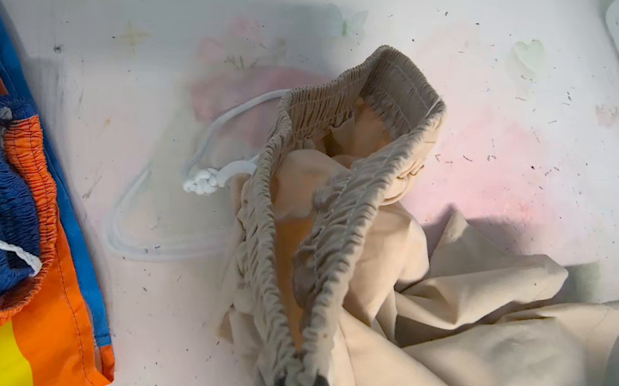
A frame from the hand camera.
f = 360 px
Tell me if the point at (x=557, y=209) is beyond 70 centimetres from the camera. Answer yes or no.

No

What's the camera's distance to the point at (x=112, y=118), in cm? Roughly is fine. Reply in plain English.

The point at (x=112, y=118) appears at a camera distance of 30 centimetres.

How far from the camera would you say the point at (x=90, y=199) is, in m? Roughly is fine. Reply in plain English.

In camera coordinates, the point at (x=90, y=199) has a depth of 0.29 metres.

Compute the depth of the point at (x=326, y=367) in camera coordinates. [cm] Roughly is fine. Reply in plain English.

From the viewpoint of this photo, the point at (x=326, y=367) is 9 centimetres away.

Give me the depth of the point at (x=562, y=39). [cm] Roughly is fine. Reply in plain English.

From the lens, the point at (x=562, y=39) is about 39 centimetres away.

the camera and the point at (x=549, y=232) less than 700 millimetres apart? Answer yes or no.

Yes

